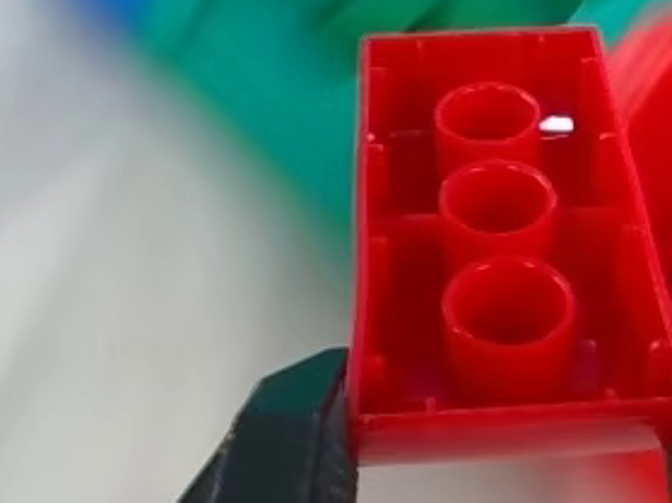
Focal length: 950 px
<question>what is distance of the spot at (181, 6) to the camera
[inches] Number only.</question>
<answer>9.2</answer>
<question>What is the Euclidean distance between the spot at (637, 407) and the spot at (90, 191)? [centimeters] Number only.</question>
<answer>21.1</answer>
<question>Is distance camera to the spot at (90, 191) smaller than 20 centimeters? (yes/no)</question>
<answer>No</answer>
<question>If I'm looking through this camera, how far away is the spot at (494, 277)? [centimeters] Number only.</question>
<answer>9.1</answer>
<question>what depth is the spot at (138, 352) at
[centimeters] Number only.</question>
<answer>22.6</answer>
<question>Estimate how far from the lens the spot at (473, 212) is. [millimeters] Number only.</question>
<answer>100</answer>
